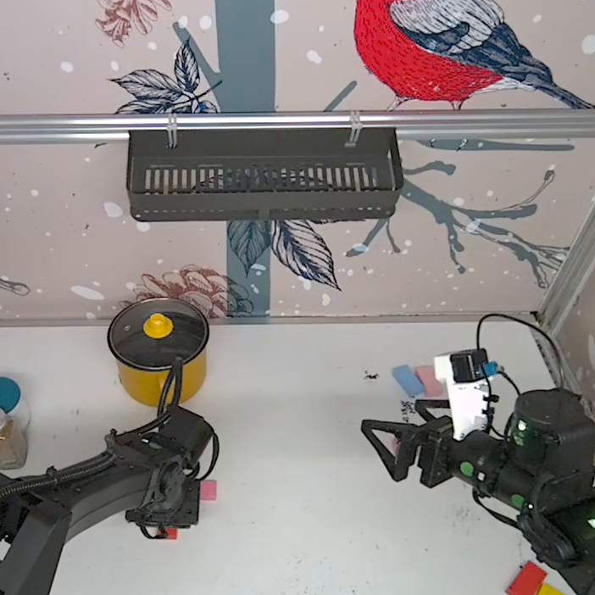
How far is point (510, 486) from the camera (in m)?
0.609
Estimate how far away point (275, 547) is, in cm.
93.1
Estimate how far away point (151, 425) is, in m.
0.788
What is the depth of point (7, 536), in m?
0.538
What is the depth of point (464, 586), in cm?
89.1
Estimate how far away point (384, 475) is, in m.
1.013
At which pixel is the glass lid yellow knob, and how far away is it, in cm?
(149, 334), 103.5 cm
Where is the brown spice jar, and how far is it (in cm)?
(3, 433), 96.4 cm
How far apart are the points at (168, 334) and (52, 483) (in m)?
0.518
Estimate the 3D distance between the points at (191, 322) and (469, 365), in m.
0.566
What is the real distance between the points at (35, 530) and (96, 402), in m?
0.620
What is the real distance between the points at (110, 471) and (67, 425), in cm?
49.0
